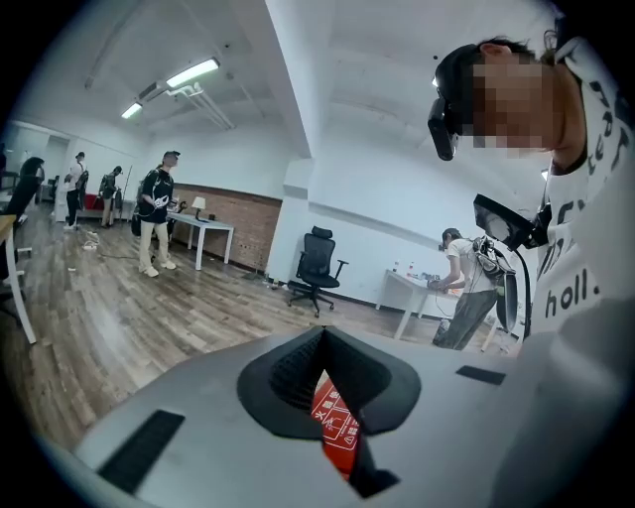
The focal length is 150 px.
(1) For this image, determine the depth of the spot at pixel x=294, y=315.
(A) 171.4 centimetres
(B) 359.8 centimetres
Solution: A
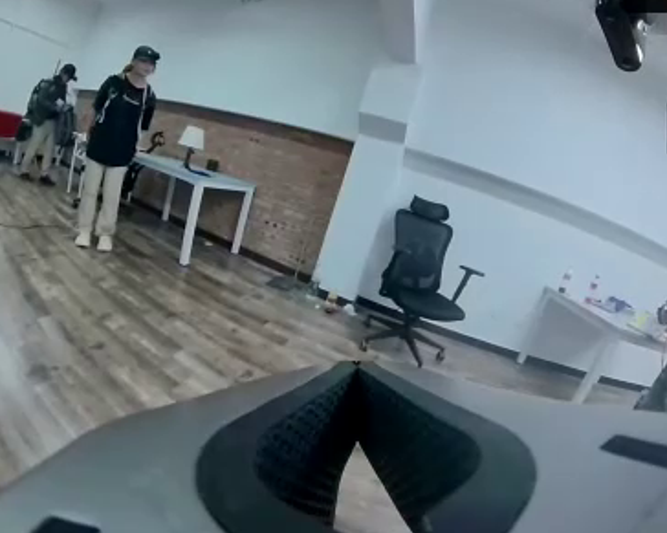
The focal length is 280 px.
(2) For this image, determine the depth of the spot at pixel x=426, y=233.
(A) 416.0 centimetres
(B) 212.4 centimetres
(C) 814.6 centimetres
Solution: B
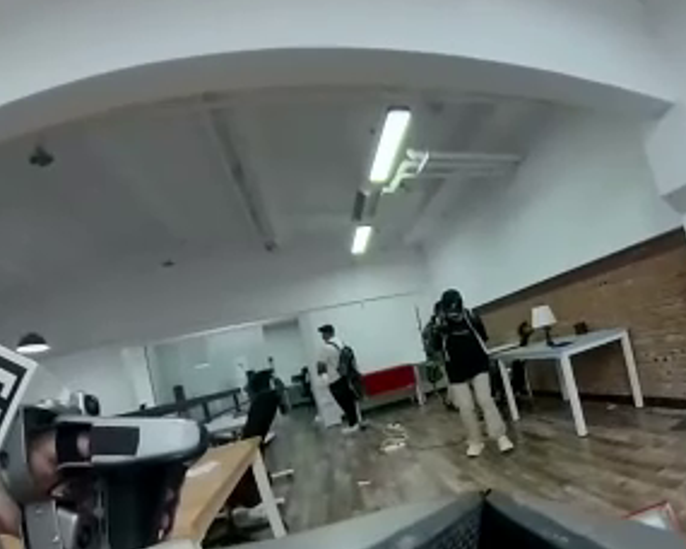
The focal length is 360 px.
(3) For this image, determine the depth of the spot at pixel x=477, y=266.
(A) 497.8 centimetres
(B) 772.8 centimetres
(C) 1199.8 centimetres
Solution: A
